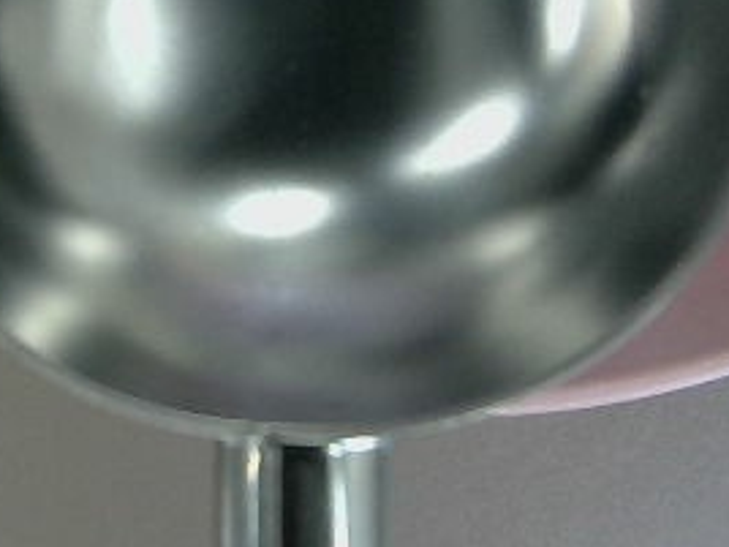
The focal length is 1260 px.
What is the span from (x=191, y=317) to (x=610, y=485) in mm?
185

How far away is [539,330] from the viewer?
0.453 ft

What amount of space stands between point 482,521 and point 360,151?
17.4cm

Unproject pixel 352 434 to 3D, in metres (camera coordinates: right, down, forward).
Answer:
(-0.001, 0.016, 0.130)

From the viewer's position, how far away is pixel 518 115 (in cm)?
14.7

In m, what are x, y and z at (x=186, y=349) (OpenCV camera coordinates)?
(-0.019, 0.008, 0.134)

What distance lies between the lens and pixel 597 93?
0.486 ft

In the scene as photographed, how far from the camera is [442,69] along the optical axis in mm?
147

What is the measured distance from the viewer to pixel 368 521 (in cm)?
13.3

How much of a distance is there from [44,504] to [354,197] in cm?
17.7

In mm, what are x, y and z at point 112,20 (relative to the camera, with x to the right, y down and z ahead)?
(-30, -30, 146)

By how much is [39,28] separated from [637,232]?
0.236 ft

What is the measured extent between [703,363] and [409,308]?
2.29 inches

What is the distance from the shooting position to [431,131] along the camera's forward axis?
0.146 meters

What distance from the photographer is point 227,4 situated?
14.8cm

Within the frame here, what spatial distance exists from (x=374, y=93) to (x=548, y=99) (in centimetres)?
2.0

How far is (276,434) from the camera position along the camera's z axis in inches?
5.02

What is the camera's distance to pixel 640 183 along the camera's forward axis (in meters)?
0.145
